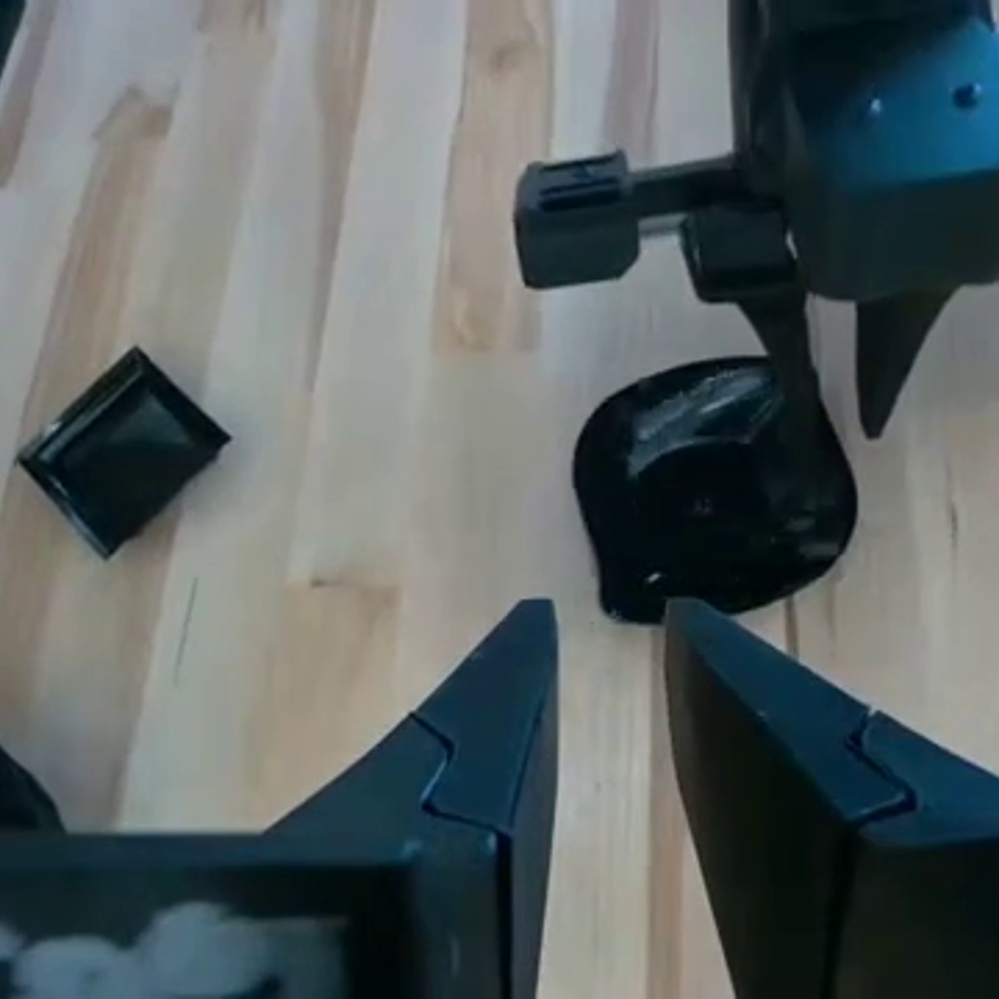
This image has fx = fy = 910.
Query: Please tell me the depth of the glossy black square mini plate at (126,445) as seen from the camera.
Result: 34.1cm
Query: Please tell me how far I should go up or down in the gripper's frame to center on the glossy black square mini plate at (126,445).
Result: down: 4.7cm
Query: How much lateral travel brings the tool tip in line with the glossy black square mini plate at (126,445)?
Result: left: 17.0cm
